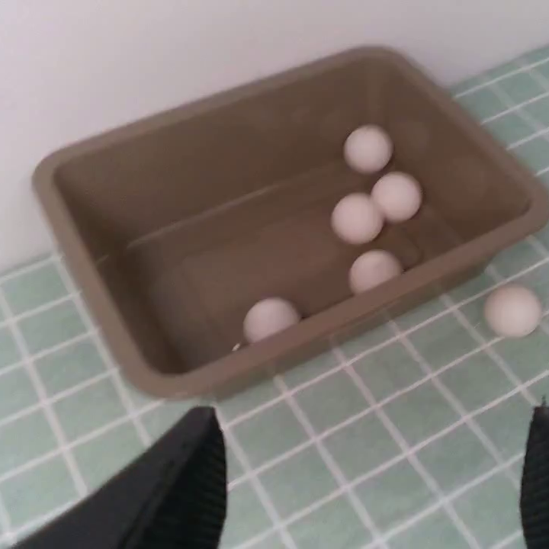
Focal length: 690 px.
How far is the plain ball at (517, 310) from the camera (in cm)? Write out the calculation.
Physical span ≈ 4.0 cm
Endpoints: (484, 310), (541, 310)
Span in the image = 541 − 484 = 57 px
Distance = focal length × physical span / span in the image = 690 × 4.0 / 57 = 48.4 cm
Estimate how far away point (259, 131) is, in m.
0.53
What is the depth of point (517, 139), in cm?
64.1
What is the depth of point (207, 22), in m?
0.47
